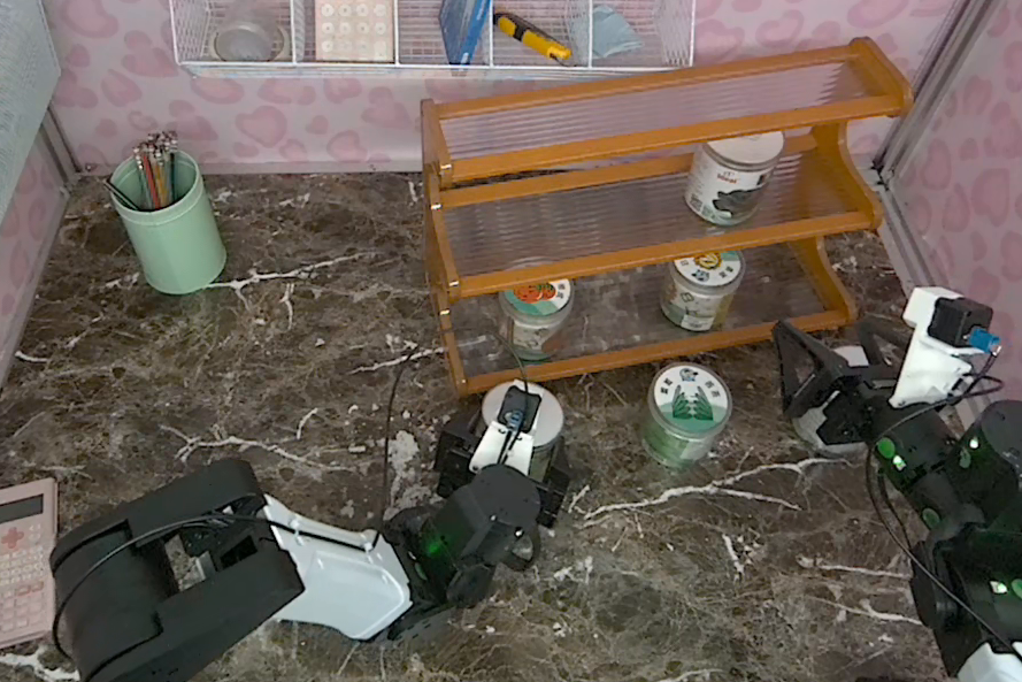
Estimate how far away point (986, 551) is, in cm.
58.4
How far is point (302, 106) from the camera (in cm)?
119.3
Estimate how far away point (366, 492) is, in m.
0.93
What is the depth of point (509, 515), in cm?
66.3
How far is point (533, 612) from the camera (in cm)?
84.8
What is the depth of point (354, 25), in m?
0.97
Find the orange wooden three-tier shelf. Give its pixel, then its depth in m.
(646, 215), 1.124 m
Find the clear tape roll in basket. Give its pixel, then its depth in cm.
(254, 38), 96.0 cm
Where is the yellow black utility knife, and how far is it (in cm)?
(525, 35), 97.0 cm
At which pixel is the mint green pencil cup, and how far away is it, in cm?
(177, 247), 103.5 cm
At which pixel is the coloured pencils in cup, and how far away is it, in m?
(155, 156), 1.002 m
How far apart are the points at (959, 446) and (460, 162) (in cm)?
46.1
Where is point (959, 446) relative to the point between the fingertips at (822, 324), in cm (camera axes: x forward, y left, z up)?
-15.8, -2.3, -6.8
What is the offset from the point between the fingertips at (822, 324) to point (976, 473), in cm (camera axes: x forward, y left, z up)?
-18.1, -2.1, -8.0
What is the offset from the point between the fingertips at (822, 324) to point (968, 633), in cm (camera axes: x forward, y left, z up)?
-20.4, -0.1, -17.6
